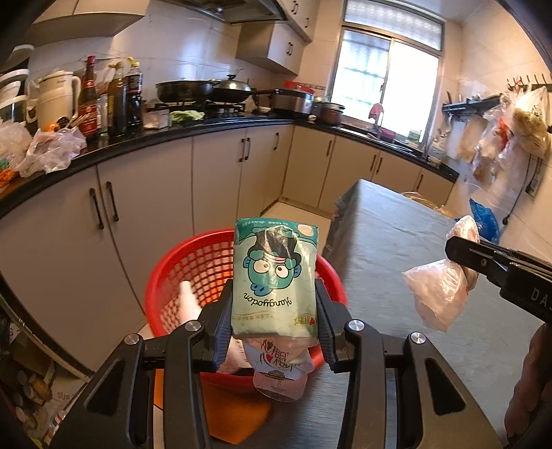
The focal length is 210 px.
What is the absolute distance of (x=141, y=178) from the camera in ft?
1.801

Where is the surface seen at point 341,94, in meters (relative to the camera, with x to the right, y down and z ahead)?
(0.711, -1.438, 1.855)

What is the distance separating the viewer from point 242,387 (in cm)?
12.0

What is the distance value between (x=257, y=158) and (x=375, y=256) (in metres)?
1.098

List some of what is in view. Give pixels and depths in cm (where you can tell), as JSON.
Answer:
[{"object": "red mesh basket", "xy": [193, 266]}, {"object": "orange sheet", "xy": [235, 411]}, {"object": "green cartoon snack packet", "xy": [275, 276], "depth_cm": 10.4}, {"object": "bag", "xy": [438, 294], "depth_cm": 10.2}, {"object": "white bottle", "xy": [188, 302], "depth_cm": 21.7}, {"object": "pink pouch", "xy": [278, 370], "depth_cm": 9.7}]

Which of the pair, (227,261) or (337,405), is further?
(227,261)

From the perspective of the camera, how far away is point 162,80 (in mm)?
869

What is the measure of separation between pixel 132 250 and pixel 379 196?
791 mm

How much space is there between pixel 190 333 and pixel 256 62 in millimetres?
2031

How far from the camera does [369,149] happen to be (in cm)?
144.6

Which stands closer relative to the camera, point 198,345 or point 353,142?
point 198,345

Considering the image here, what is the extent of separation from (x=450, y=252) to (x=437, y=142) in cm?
212.0

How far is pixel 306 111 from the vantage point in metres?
1.562

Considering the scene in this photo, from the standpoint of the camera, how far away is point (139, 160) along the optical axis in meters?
0.514

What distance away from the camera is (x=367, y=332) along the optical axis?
2.71 inches

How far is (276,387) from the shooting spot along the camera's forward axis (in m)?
0.101

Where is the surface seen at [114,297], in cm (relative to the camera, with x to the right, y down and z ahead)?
(-56.2, 23.8, 55.9)

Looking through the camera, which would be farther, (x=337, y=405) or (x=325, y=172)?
(x=325, y=172)
